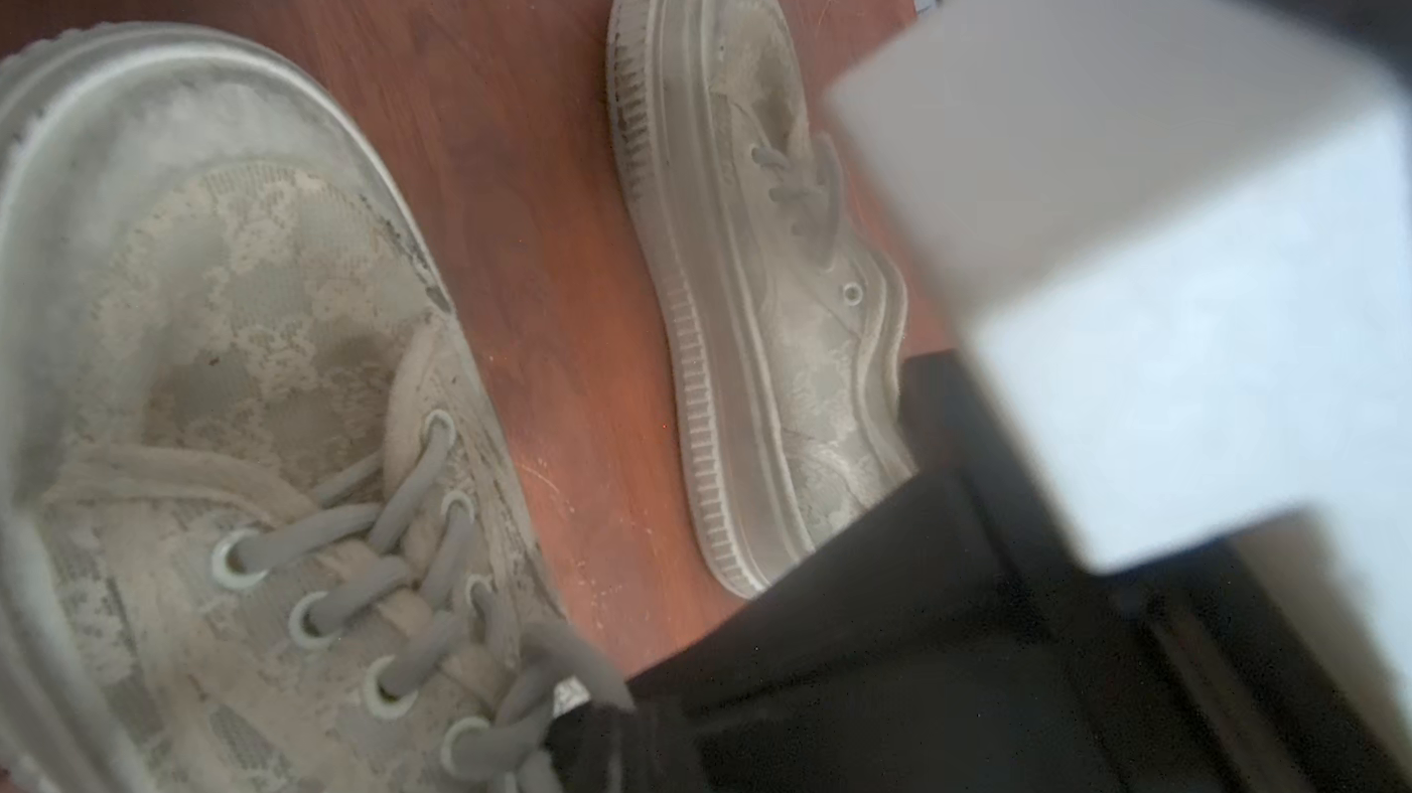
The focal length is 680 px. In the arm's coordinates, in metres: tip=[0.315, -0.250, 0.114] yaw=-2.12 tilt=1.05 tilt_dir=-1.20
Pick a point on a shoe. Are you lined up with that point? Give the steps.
Shoe: pixel (786, 304)
Going straight down, the gripper lands at: (511, 699)
Error right in the picture ≈ 0.124 m
Error up in the picture ≈ 0.103 m
Picture right, in the arm's axes = (cos(yaw), sin(yaw)) = (cos(-2.12), sin(-2.12)) = (-0.522, -0.853)
Picture up, in the arm's axes = (-sin(yaw), cos(yaw)) = (0.853, -0.522)
Move = error right × picture right + error up × picture up = 0.124 × (-0.522, -0.853) + 0.103 × (0.853, -0.522) = (0.023, -0.160) m
Goal = tip + move = (0.315, -0.250) + (0.023, -0.160) = (0.338, -0.410) m
Distance to move = √(0.023² + (-0.160)²) = 0.162 m
Lined up (within 0.02 m)? 0.162 ≥ 0.02, so no
